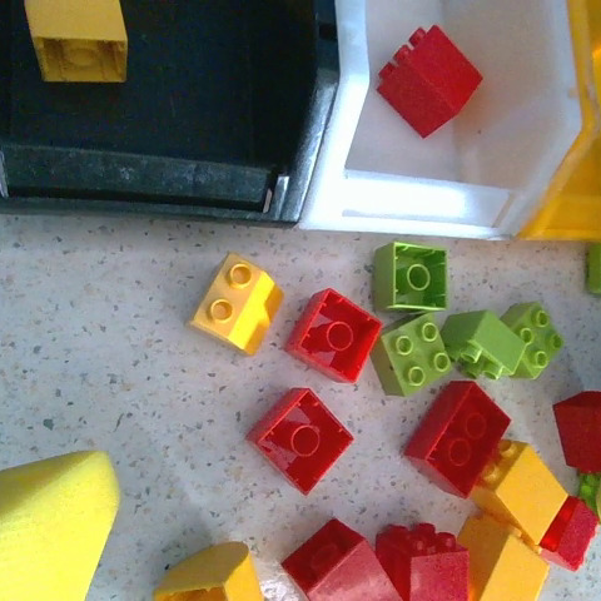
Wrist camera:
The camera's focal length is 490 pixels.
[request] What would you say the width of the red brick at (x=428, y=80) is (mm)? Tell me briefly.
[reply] 44mm
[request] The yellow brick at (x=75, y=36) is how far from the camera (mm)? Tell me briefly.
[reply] Roughly 175mm from the viewpoint.
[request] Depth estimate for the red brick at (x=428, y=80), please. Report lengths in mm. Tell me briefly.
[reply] That's 244mm.
